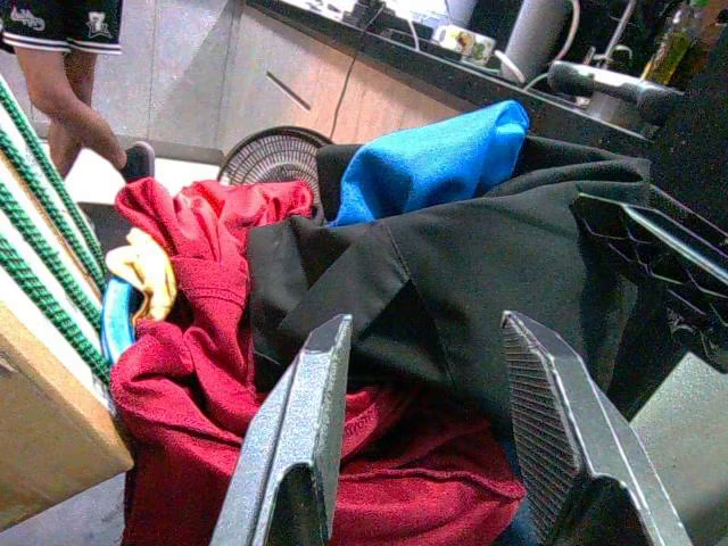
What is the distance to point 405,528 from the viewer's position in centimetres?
21.7

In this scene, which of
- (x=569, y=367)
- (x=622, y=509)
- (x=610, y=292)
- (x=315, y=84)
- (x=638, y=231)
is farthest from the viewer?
(x=315, y=84)

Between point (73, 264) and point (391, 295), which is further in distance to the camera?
point (73, 264)

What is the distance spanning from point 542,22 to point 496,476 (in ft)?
3.809

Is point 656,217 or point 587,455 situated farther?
point 656,217

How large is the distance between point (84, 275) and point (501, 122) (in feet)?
0.886

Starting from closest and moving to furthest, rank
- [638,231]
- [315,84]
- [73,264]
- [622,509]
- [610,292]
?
[622,509]
[638,231]
[610,292]
[73,264]
[315,84]

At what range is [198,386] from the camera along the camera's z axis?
0.249 metres

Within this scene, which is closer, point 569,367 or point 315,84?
point 569,367

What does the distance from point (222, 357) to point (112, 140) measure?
136.2cm

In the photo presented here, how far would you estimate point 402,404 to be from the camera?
0.773 feet

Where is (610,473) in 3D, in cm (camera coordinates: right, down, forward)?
(3.3, 2.8, 6.4)

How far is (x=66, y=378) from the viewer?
192 mm

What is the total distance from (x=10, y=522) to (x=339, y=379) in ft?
0.719

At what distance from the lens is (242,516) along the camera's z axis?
0.201 feet

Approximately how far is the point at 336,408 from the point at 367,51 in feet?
3.523

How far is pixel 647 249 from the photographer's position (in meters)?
0.197

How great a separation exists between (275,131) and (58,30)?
25.60 inches

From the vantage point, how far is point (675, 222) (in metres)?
0.199

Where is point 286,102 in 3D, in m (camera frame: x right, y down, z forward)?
(-0.272, -0.520, 1.427)

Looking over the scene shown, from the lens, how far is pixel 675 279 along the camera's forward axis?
0.645 ft

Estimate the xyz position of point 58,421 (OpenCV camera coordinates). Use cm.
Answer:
(-12.8, 6.1, 18.5)

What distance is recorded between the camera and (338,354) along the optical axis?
0.090 m
